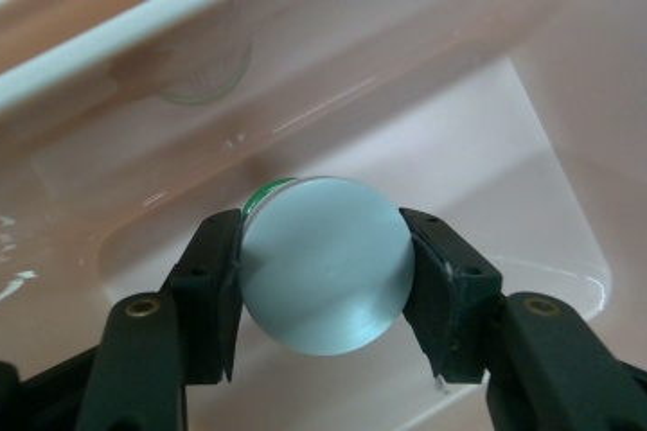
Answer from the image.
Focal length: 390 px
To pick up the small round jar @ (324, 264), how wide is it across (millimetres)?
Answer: 40 mm
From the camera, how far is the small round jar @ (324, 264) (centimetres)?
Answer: 8.8 cm
